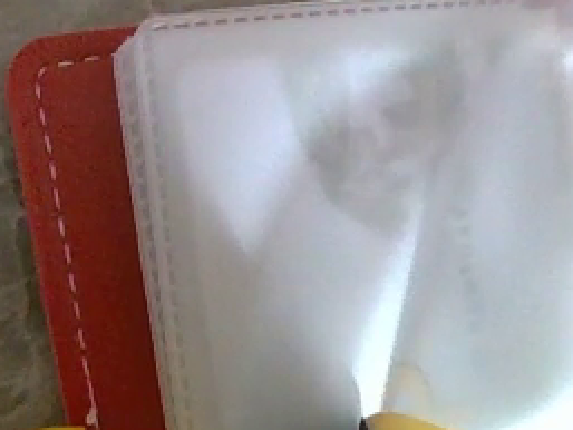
[request] Point (518, 123): more than 50 mm from the lens or not?
[reply] Yes.
[request] Need depth of point (43, 321) from the camera. Tell me briefly.
[reply] Around 95 mm.
[request] Guess how far point (411, 27) is from the lens. Tell me briefly.
[reply] Maybe 98 mm.
[request] How much distance lies between point (389, 370) and point (460, 235), point to point? Tell me briefly.
[reply] Best guess: 17 mm.
